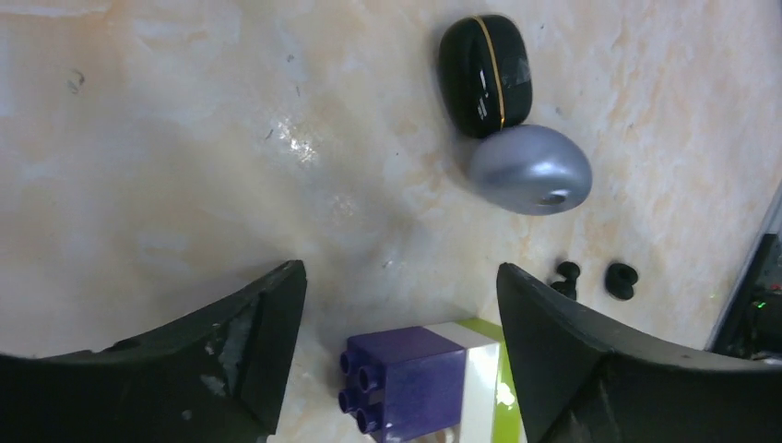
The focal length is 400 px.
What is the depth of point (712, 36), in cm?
33.5
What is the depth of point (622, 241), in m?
0.280
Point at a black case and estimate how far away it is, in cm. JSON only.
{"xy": [481, 64], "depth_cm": 16.7}
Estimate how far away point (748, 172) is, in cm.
40.3
